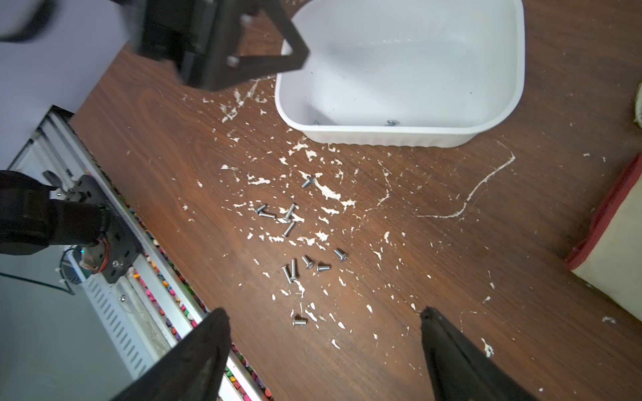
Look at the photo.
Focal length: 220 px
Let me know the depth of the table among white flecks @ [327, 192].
~11.6 inches

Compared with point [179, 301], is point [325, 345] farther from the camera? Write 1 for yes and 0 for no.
0

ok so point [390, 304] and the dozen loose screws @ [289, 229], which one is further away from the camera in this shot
the dozen loose screws @ [289, 229]

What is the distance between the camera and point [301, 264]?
~11.3 inches

